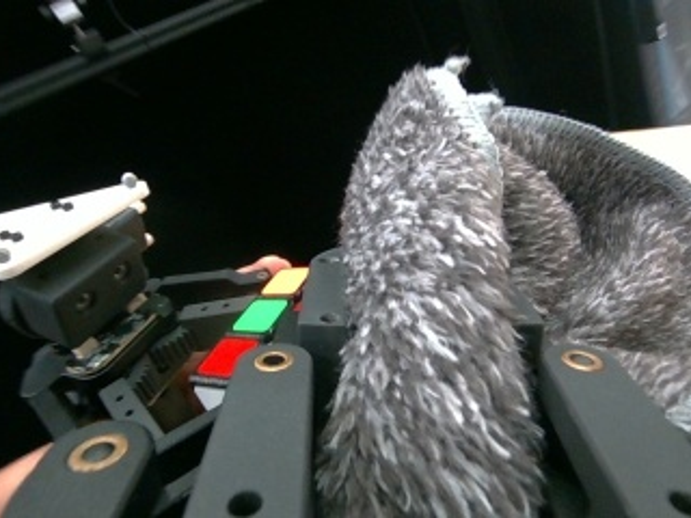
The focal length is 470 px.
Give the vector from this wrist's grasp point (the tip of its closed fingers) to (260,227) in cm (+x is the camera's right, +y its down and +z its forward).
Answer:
(-22.7, -8.6, 108.5)

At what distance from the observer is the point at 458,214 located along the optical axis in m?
0.078

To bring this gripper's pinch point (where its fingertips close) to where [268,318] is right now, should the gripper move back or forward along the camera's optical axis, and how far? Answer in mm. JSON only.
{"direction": "forward", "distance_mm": 39}

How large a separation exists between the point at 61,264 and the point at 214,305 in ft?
0.200

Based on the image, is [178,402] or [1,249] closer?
[1,249]

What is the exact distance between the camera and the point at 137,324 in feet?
0.627

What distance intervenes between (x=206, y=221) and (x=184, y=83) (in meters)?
0.316

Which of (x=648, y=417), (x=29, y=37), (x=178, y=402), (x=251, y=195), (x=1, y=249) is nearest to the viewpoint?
(x=648, y=417)

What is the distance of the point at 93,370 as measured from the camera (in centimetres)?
17.5

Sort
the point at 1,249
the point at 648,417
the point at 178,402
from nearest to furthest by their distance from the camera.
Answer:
the point at 648,417 < the point at 1,249 < the point at 178,402

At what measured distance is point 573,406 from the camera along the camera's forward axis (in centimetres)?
6.2

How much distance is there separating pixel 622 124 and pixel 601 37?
26.2 cm

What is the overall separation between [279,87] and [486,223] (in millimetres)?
1187

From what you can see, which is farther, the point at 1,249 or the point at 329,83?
the point at 329,83

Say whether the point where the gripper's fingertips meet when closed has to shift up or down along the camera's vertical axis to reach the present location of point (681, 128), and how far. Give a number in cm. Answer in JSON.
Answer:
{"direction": "up", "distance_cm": 14.4}

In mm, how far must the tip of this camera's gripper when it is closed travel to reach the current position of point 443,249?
38

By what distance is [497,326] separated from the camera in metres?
0.069

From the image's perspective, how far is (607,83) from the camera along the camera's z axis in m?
1.295

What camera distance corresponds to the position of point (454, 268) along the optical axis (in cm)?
7.3

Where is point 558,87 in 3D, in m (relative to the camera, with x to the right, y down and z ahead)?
(0.639, -0.515, 1.379)

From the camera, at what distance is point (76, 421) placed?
174 millimetres

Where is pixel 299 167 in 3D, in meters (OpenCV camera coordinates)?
(-0.119, -0.238, 1.221)

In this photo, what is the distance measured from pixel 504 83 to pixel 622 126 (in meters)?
0.370

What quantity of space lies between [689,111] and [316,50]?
52.57 inches

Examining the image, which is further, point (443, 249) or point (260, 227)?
point (260, 227)

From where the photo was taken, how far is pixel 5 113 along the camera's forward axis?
932 millimetres

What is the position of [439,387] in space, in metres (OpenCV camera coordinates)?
(0.013, 0.018, 0.064)
